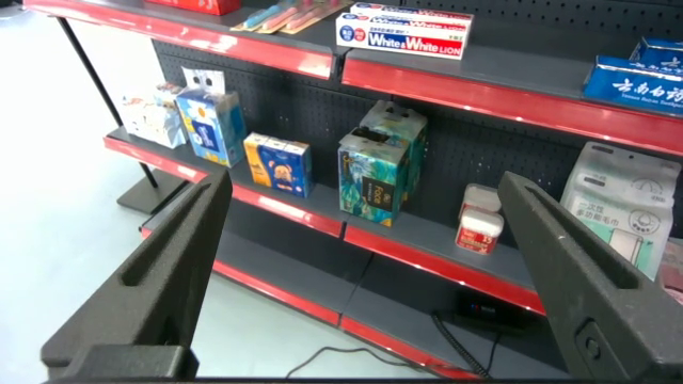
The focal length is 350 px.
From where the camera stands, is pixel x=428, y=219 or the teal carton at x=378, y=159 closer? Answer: The teal carton at x=378, y=159.
